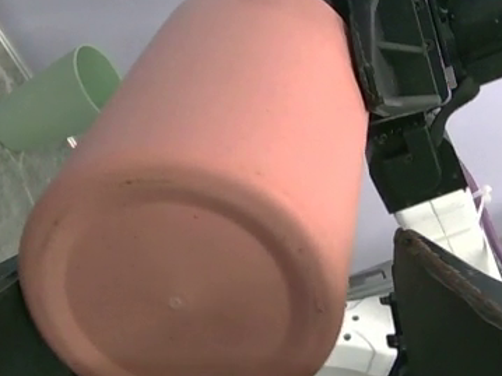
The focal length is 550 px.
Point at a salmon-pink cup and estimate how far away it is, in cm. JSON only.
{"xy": [186, 246], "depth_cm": 9.8}
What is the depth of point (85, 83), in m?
0.605
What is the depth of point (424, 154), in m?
0.341
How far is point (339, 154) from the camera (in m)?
0.124
